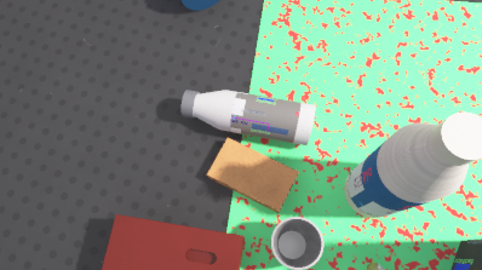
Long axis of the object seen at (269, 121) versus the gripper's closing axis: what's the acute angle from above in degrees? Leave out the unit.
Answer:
12
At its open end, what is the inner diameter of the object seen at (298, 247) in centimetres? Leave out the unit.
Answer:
4.3
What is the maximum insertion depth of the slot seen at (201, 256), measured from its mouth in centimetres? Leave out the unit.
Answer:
0.5
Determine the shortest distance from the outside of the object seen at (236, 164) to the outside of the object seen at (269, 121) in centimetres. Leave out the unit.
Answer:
0.7
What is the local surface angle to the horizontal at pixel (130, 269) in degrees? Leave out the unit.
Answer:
0
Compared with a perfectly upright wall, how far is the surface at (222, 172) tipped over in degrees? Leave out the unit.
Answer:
89
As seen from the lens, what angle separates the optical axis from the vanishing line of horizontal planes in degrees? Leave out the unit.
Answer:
69
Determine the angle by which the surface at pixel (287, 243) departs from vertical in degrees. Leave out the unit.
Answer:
90
